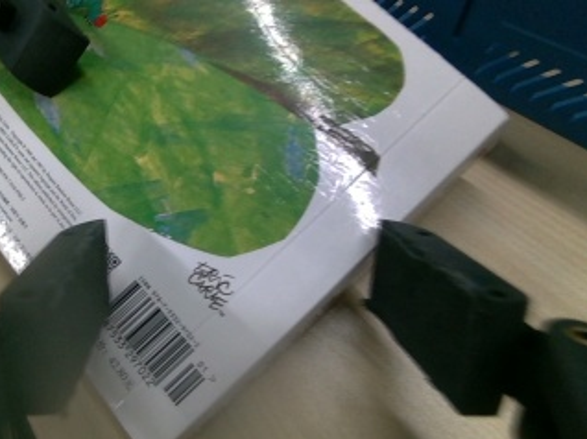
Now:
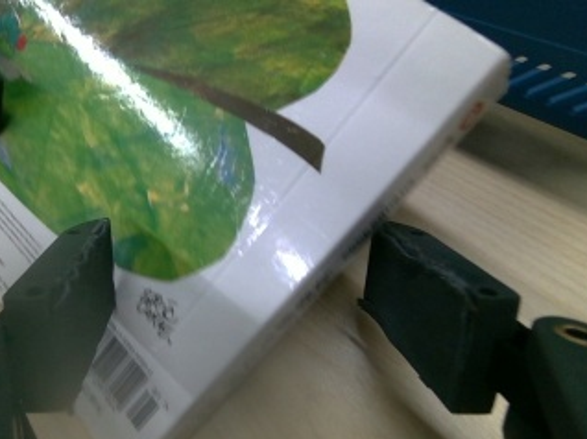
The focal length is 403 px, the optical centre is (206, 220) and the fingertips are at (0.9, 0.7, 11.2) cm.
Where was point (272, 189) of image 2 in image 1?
[333, 185]
